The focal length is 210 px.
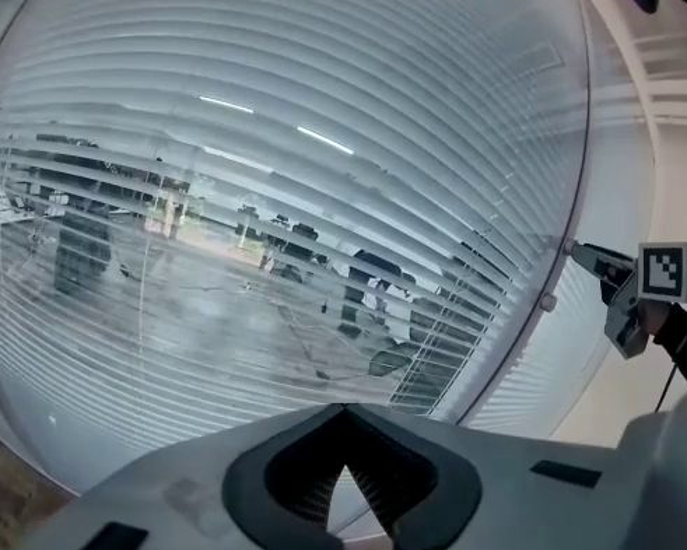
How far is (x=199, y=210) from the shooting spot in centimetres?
16.4

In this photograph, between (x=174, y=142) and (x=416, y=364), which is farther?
(x=416, y=364)

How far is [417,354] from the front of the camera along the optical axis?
0.839 feet

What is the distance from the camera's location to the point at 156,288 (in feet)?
0.55

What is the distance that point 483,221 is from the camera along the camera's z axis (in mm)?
226

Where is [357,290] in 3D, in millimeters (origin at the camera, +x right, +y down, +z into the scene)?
(14, 16, 215)

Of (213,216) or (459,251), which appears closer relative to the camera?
(213,216)

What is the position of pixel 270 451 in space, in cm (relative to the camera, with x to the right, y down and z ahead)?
(-2.4, 5.7, 5.3)

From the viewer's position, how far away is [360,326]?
8.91 inches

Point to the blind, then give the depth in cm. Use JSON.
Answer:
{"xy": [253, 210], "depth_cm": 17.5}

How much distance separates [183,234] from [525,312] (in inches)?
18.83

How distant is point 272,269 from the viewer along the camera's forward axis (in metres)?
0.19

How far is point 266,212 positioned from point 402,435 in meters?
0.18

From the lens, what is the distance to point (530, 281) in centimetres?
28.0

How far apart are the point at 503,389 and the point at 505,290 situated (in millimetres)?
224

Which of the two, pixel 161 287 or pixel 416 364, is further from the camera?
pixel 416 364

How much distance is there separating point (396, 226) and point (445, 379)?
245 mm

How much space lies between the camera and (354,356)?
23.3 centimetres
